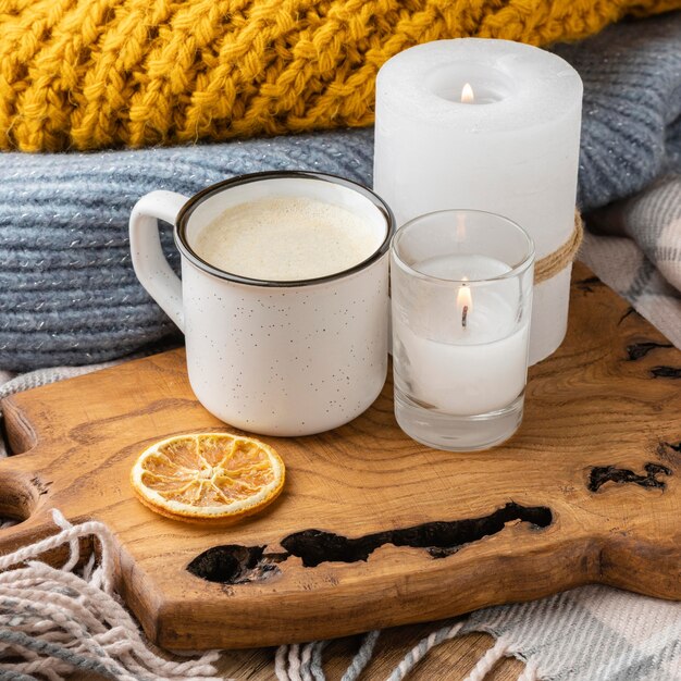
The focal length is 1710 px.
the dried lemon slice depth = 655 millimetres.
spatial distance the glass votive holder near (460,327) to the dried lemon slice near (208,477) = 113 millimetres.
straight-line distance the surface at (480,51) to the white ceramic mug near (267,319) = 149 millimetres.
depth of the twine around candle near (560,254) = 713 millimetres.
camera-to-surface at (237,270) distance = 665 millimetres.
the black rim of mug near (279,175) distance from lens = 697 millimetres.
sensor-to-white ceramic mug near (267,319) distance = 654 millimetres.
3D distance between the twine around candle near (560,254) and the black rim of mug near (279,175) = 122 millimetres.
